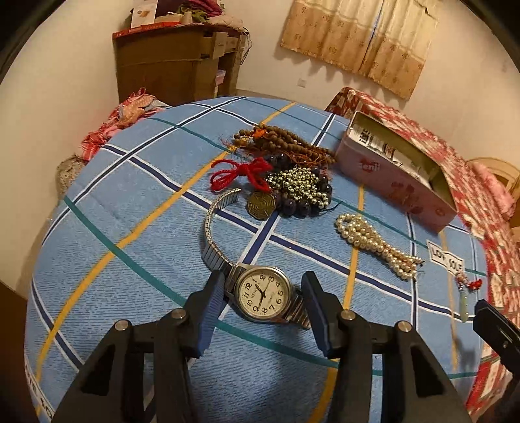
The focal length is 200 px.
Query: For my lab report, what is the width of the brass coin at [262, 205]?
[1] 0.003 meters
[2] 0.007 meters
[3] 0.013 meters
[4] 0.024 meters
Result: [4] 0.024 meters
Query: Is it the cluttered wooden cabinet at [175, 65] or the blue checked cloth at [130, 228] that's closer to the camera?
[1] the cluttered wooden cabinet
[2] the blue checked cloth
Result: [2] the blue checked cloth
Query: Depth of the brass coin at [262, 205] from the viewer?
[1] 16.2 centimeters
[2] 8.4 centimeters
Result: [1] 16.2 centimeters
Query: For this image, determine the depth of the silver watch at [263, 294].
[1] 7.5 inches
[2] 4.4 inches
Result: [2] 4.4 inches
